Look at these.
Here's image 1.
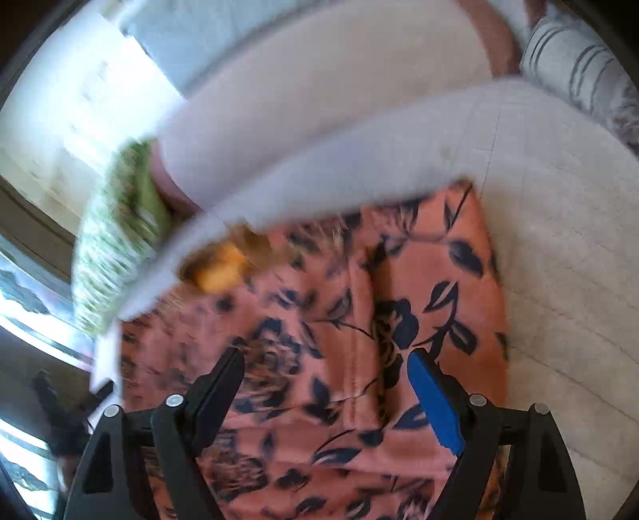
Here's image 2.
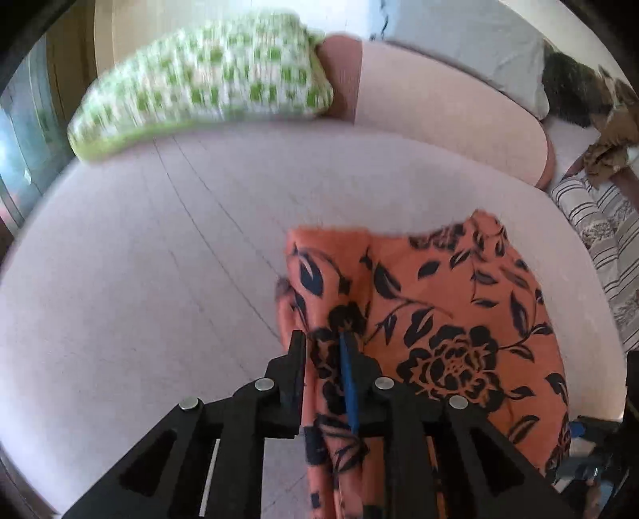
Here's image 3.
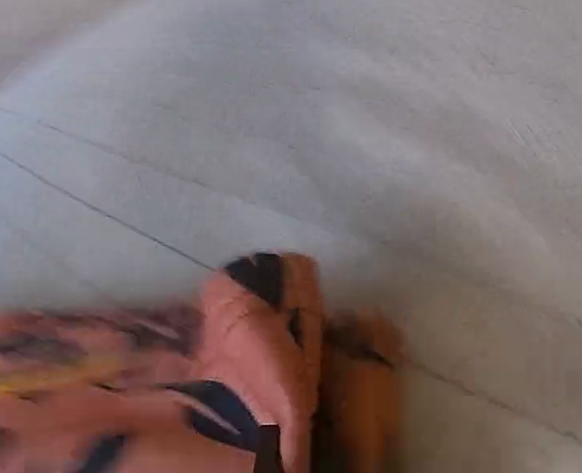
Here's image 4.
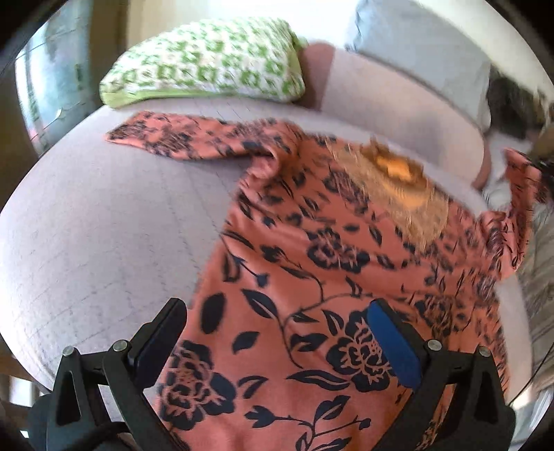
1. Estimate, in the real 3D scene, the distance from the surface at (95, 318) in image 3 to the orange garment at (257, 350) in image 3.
10.6 centimetres
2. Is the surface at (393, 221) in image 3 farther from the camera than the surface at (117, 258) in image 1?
no
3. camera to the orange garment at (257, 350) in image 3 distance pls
12.4 centimetres
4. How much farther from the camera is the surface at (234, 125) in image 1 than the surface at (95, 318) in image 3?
12.7 centimetres
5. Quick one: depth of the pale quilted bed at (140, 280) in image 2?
16.9 centimetres
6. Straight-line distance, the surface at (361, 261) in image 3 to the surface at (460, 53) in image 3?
13.5 centimetres
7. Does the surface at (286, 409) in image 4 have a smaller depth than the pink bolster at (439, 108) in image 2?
yes
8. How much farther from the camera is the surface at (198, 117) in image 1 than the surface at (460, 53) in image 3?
7.5 centimetres
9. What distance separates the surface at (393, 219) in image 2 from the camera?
25.3 centimetres
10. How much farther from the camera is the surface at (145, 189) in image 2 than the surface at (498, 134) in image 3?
3.7 centimetres
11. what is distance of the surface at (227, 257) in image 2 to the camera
19.5 centimetres
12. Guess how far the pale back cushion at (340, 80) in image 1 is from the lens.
28.9 centimetres
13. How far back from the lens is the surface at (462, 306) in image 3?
16.3 centimetres
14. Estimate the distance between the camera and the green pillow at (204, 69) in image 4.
33.4 centimetres
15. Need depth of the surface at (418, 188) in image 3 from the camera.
19.7 centimetres
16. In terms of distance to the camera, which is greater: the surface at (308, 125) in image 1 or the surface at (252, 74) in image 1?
the surface at (308, 125) in image 1
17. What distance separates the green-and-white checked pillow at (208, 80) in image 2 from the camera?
27.4 centimetres
